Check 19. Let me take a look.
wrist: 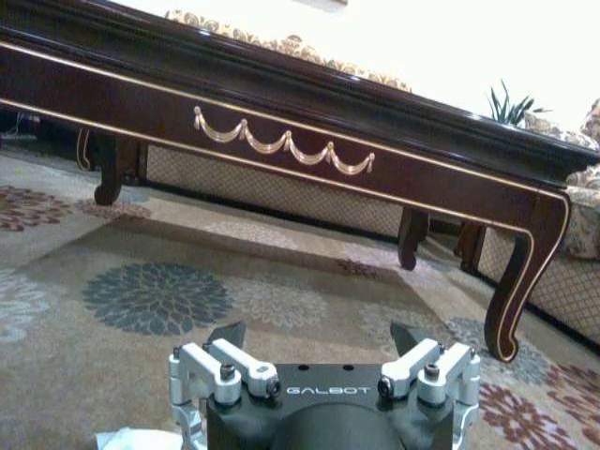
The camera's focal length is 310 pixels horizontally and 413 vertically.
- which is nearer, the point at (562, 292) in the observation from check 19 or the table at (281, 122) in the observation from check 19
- The table at (281, 122) in the observation from check 19.
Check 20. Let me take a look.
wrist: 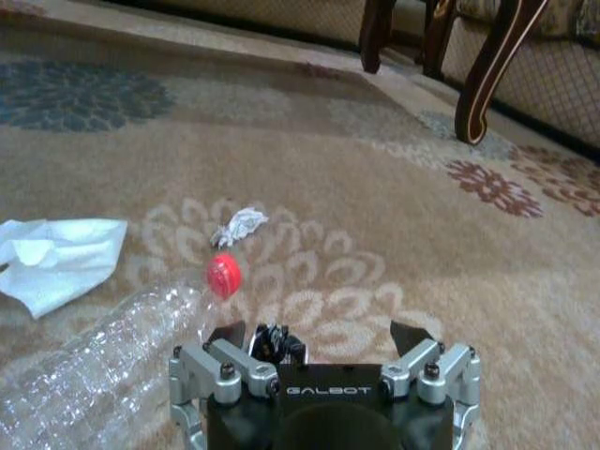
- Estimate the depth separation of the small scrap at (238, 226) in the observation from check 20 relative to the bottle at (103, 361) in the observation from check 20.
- 6.7 in.
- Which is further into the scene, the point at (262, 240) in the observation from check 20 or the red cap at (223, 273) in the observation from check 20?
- The point at (262, 240) in the observation from check 20.
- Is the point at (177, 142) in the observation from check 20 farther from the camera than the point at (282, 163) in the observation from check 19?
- No.
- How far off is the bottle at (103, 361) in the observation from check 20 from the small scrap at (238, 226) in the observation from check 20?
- 7.6 in.
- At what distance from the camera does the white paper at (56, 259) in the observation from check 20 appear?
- 10.1 in.
